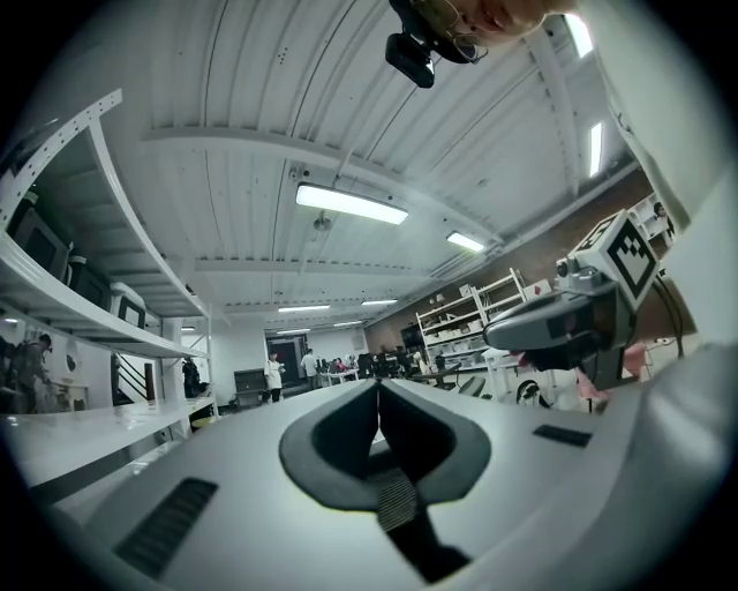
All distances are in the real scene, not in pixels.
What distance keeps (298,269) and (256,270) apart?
0.668 m

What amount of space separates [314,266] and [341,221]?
1.086 m

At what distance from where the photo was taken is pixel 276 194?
155.4cm

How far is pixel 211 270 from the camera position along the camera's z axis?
202.8 cm

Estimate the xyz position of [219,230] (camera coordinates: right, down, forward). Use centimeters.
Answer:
(-187.8, -81.5, 169.6)

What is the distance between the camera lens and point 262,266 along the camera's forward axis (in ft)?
8.138

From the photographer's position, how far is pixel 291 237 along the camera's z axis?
7.306ft

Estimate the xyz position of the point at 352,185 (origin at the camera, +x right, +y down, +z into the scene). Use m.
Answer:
(-0.192, -1.188, 1.685)

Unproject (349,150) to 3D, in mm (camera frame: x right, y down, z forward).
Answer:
(-158, -1138, 1128)

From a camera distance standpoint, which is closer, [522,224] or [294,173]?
[294,173]

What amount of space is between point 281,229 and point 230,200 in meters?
0.730

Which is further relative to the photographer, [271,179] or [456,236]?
[456,236]

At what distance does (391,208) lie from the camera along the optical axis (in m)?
1.693

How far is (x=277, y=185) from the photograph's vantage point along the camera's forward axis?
4.777 ft

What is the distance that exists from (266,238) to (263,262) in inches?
21.72

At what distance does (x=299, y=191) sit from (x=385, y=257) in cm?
235.3

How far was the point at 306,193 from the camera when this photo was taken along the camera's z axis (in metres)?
1.287

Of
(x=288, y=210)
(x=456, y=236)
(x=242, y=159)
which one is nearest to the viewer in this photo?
(x=242, y=159)

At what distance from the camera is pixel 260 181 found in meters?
1.356

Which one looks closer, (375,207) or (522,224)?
(375,207)

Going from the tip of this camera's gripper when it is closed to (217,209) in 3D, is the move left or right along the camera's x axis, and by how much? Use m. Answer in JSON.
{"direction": "left", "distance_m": 1.693}

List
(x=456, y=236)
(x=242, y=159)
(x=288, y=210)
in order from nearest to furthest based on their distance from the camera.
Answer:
1. (x=242, y=159)
2. (x=288, y=210)
3. (x=456, y=236)

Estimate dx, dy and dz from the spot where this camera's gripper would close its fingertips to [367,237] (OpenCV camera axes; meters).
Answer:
(-0.052, -0.972, 2.547)

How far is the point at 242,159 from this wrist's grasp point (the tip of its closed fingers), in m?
1.946

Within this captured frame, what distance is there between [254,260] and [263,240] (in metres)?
0.507

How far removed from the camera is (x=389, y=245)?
9.888 ft
